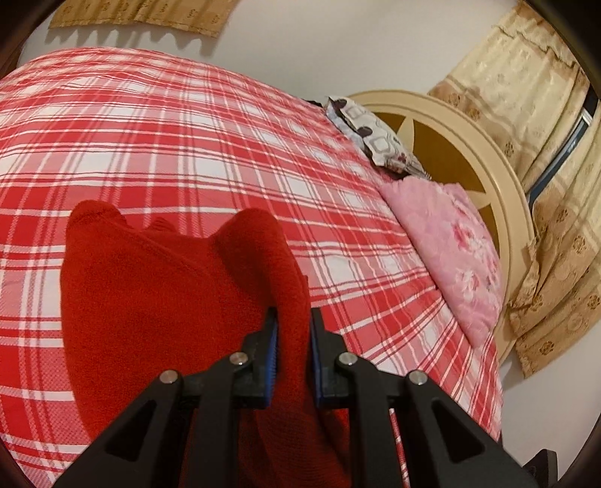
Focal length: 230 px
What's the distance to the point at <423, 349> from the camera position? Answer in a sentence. The distance from the camera to the point at <423, 349> is 321 mm.
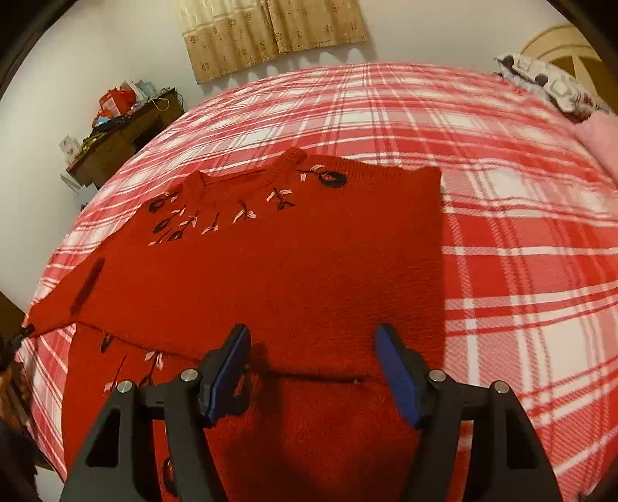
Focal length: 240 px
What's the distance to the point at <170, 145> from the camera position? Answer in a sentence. The distance from the camera to the point at <170, 145> is 506 mm.
